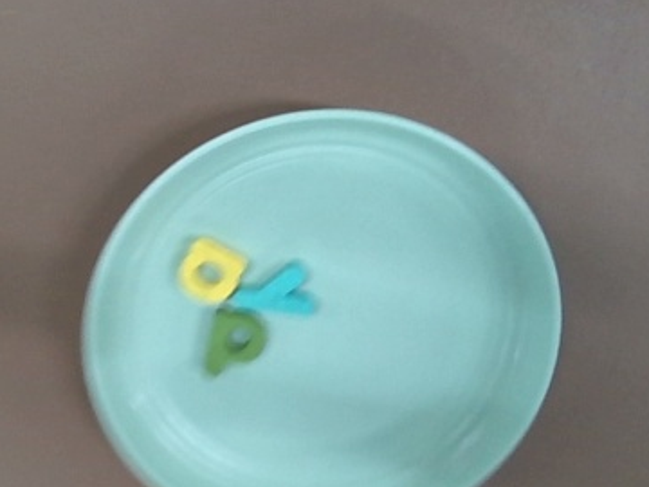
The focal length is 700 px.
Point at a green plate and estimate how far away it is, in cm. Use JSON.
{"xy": [377, 404], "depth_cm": 32.7}
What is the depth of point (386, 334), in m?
0.313
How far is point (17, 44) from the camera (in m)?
0.266
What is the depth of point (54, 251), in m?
0.298
